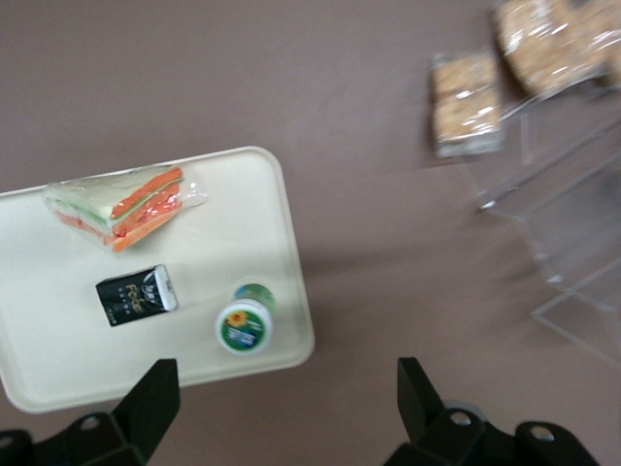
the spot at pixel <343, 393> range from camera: 0.477m.
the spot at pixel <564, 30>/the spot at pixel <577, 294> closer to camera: The spot at pixel <564, 30>.
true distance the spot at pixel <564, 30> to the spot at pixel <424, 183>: 0.207m.
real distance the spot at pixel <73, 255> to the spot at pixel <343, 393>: 0.372m.
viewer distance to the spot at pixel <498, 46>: 0.416m.
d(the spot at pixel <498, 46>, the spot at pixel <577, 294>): 0.316m.
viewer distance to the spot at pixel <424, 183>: 0.439m.
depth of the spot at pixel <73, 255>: 0.441m.
